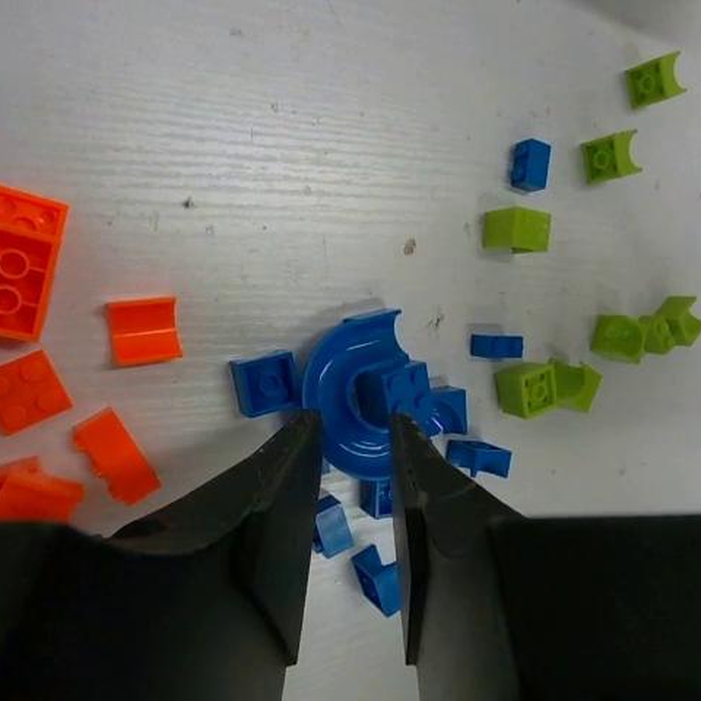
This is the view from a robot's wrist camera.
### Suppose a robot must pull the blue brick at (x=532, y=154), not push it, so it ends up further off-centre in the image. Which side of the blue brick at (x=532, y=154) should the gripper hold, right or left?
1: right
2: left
1

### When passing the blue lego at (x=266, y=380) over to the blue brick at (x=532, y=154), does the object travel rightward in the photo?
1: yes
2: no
1

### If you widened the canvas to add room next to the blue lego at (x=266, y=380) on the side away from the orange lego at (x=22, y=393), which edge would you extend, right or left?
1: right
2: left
1

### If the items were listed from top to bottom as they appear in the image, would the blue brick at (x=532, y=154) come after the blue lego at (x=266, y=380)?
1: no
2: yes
1

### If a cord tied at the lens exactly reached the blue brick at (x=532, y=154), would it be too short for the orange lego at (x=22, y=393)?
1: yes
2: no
2

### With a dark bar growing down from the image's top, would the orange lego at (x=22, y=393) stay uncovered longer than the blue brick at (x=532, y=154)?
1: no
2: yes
2

